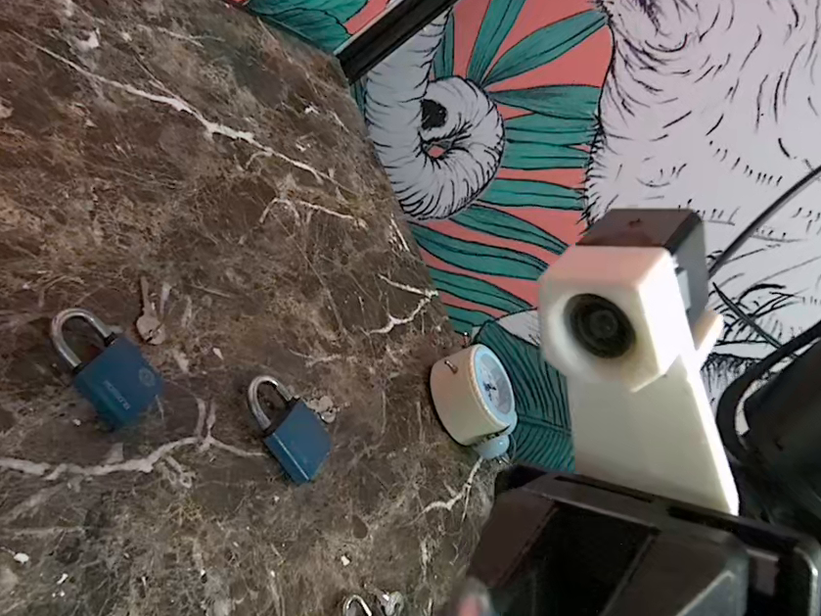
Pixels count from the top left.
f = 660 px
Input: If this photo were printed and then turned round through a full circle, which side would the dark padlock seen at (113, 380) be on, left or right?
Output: left
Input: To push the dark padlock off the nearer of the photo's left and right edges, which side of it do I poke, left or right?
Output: right
